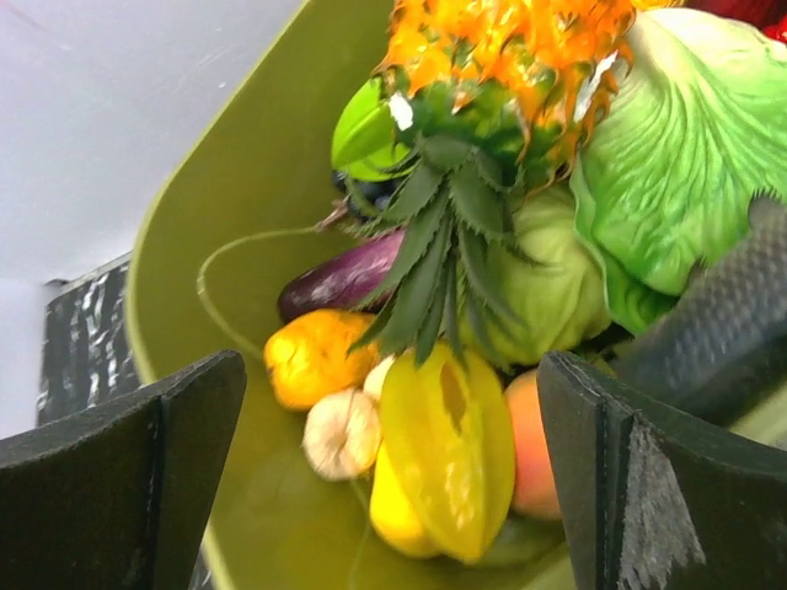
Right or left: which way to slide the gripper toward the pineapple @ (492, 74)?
Right, as far as I can tell.
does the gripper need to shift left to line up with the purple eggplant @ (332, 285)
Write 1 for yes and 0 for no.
1
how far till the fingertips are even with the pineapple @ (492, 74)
Around 9.4 centimeters forward.
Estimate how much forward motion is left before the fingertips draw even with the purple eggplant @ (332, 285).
About 14.5 centimeters along the axis.
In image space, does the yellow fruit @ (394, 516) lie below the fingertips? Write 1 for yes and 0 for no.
1.
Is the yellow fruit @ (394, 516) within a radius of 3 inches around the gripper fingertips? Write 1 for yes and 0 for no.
0
